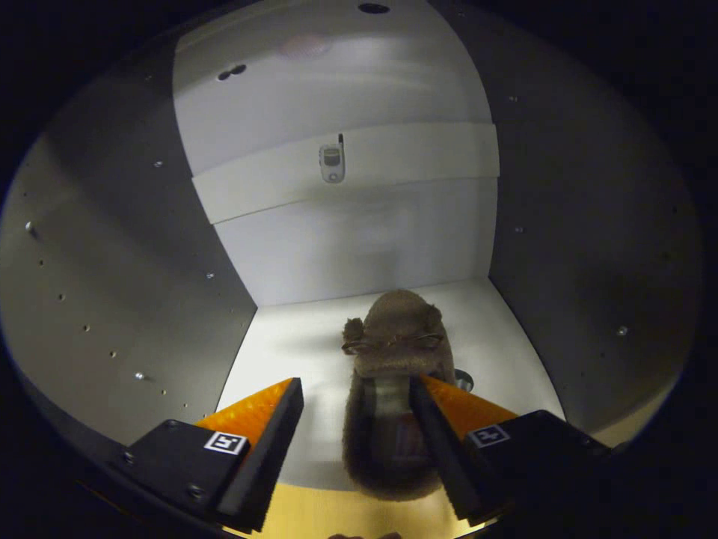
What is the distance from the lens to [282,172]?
9.08 inches

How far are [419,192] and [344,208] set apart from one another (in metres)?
0.083

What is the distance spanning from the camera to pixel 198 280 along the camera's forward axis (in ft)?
0.751

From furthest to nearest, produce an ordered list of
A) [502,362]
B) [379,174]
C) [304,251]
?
[304,251] > [379,174] > [502,362]

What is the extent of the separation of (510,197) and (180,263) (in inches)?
13.87

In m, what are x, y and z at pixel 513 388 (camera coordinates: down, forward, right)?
(0.118, 0.159, 0.137)

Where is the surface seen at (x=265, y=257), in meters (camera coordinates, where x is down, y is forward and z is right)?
(-0.018, 0.294, -0.117)

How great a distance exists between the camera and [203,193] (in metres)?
0.237

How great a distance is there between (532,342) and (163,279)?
1.223 feet

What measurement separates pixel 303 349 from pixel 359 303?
0.098m

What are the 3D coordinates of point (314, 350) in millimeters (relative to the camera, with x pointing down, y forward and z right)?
(100, 249, -48)

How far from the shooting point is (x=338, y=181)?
23.9 cm

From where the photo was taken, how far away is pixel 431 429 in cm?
8.5

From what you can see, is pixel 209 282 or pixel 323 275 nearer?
pixel 209 282

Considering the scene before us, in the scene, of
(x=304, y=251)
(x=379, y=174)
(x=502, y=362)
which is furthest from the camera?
(x=304, y=251)

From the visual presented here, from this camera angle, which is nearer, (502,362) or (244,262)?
(502,362)

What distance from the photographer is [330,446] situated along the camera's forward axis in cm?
14.8

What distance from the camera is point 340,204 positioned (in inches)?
10.02

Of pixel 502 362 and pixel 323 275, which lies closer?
pixel 502 362

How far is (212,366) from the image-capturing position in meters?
0.213

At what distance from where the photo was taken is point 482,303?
0.262 m

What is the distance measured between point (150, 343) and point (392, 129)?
1.042ft

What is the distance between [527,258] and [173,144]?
40.9cm
